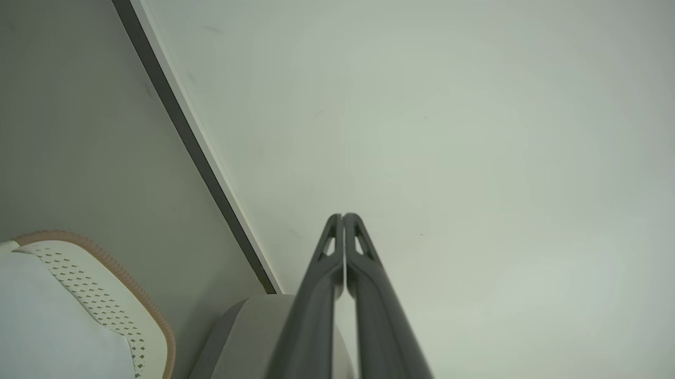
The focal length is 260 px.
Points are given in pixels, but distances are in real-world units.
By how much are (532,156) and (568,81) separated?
0.581 feet

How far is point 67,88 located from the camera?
424 millimetres

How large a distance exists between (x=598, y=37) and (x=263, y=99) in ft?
2.323

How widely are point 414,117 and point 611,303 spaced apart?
1.090 metres

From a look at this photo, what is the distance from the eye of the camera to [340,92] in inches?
22.88

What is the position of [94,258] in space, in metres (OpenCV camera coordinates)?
(-0.312, 0.072, 0.318)

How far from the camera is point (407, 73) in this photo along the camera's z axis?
1.796ft

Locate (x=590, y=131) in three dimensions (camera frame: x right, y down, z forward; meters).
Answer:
(0.595, -0.167, 0.575)

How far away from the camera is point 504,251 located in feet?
2.657

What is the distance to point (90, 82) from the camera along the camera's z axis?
1.528 ft

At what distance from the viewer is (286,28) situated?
518 mm

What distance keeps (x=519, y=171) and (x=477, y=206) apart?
13.7 cm

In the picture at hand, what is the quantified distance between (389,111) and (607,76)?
0.461 meters

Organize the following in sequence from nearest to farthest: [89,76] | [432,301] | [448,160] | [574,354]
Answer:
[89,76] < [448,160] < [432,301] < [574,354]

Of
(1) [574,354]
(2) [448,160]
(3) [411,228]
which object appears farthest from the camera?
(1) [574,354]

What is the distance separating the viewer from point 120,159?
514 millimetres

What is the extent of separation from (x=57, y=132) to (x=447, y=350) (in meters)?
1.495

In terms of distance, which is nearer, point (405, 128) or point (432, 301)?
point (405, 128)

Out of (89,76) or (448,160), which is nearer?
(89,76)

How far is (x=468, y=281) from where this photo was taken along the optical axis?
2.963ft

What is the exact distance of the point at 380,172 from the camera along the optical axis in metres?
0.687

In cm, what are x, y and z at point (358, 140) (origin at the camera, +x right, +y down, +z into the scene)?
(5.5, -15.4, 64.2)

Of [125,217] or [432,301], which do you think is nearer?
[125,217]
